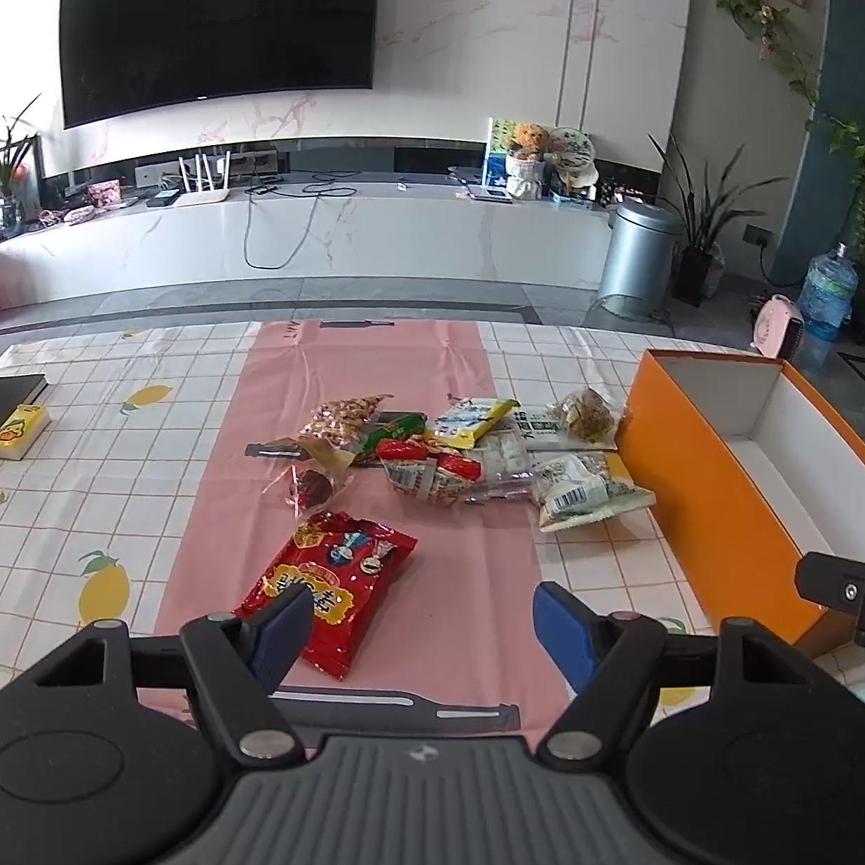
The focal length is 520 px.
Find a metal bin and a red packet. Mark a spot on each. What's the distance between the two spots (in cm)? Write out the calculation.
Metal bin: pixel (638, 256), depth ≈ 156.9 cm
Red packet: pixel (330, 582), depth ≈ 35.4 cm
Offset across the image ≈ 112.9 cm
Depth offset = 156.9 − 35.4 = 121.5 cm
Distance = √(offset across the image² + depth offset²) = √(112.9² + 121.5²) = 165.9 cm
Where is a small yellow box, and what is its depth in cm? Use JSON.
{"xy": [19, 432], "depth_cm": 44.6}
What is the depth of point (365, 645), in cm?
34.5
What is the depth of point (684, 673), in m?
0.086
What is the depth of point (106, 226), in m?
1.478
